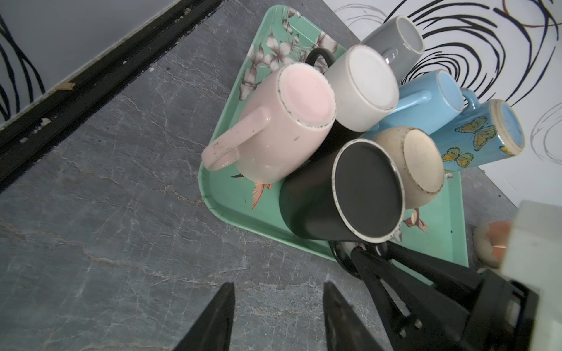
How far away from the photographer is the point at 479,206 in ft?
1.426

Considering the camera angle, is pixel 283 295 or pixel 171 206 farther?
pixel 283 295

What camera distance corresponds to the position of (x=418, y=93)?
0.801 feet

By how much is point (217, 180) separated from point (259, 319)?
0.138 meters

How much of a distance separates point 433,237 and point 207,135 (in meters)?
0.388

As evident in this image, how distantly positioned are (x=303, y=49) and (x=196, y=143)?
222 millimetres

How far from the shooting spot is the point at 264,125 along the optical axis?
0.143 m

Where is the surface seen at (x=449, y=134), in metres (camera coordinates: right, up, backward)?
(0.275, 0.066, -0.316)

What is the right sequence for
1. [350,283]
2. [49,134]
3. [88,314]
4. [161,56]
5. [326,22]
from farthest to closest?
[326,22] > [350,283] > [161,56] > [49,134] > [88,314]

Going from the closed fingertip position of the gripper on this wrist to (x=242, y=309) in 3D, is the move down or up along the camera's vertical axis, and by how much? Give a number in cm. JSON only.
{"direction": "down", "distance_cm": 6.8}

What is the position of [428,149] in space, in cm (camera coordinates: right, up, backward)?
(15.9, 2.9, -20.9)

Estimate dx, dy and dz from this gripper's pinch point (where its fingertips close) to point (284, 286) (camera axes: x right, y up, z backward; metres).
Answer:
(0.007, -0.059, -0.119)

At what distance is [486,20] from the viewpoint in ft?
1.092

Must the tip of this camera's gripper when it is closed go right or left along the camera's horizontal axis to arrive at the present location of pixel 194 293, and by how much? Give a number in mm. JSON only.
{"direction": "left", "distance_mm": 75}

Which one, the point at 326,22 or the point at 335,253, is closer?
the point at 335,253

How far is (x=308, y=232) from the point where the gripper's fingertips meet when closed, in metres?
0.105

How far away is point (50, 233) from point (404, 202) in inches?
11.16

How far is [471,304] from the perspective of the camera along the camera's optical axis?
0.436 feet

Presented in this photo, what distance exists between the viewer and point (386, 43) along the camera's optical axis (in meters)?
0.238

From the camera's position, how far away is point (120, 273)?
6.28 inches

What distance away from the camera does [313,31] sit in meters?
0.310

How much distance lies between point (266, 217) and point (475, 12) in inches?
18.62

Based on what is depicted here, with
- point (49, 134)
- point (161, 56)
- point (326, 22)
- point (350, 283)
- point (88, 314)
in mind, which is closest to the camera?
point (88, 314)

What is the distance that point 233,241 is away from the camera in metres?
0.202

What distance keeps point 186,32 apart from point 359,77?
0.211 meters

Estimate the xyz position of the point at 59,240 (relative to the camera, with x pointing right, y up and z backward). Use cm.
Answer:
(-16.7, -4.4, -14.9)
